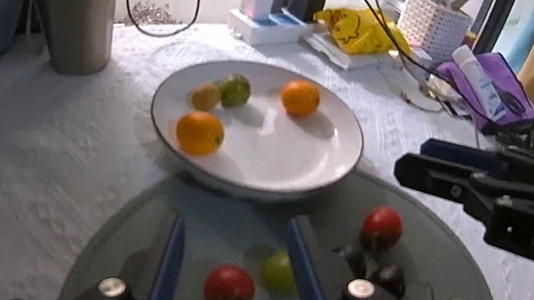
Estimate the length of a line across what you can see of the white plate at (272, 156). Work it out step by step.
Real size ≈ 17.0 cm
Edges: (151, 111), (362, 151)
Apparent size = √((362 − 151)² + (151 − 111)²) = 215 px
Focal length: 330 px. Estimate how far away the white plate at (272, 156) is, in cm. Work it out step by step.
Distance = focal length × real size / apparent size = 330 × 17.0 / 215 = 26.1 cm
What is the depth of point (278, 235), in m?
0.220
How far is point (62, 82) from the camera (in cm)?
30.8
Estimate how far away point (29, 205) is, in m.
0.198
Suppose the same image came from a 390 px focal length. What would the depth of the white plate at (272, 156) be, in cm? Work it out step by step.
Distance = focal length × real size / apparent size = 390 × 17.0 / 215 = 30.8 cm
